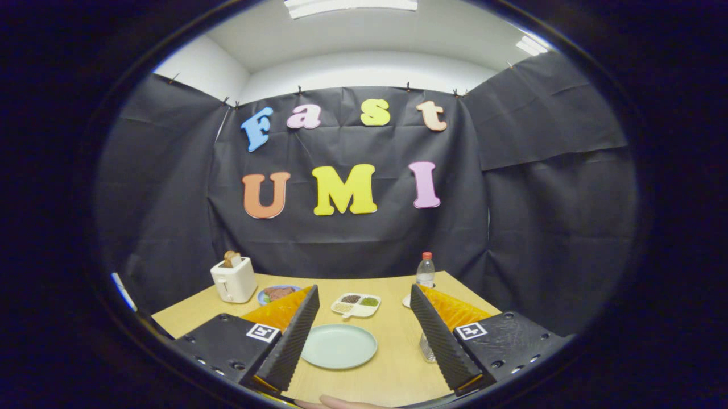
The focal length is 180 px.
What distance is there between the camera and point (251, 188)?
938 mm

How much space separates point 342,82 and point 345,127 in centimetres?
51.4

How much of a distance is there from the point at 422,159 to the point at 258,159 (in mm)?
1026

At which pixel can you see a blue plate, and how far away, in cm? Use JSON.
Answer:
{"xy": [261, 299], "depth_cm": 51.9}

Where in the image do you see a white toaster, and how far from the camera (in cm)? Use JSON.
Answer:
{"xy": [233, 279], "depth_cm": 45.1}

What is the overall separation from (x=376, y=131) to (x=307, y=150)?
17.44 inches

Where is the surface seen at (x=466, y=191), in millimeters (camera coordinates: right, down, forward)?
(613, -129, 1042)

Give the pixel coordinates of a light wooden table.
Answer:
[392,375]

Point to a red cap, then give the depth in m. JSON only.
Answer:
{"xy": [427, 256], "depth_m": 0.561}

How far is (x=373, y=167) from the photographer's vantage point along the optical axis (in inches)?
40.98

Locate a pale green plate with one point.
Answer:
[339, 345]

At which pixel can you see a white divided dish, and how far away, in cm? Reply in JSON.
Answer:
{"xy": [356, 304], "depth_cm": 56.6}

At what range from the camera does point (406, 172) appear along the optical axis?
105.4 centimetres

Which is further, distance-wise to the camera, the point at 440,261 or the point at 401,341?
the point at 440,261

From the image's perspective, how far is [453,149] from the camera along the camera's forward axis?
41.91 inches

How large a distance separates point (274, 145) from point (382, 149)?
673 millimetres

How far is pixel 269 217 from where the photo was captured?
949 mm

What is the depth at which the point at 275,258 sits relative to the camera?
93.7 cm

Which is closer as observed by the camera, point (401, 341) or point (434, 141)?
point (401, 341)

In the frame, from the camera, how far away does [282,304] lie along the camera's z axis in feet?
0.321

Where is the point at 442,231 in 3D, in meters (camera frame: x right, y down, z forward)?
(0.450, 0.158, 1.053)

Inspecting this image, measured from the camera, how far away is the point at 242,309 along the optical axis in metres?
0.430

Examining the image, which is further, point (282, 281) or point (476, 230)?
point (476, 230)
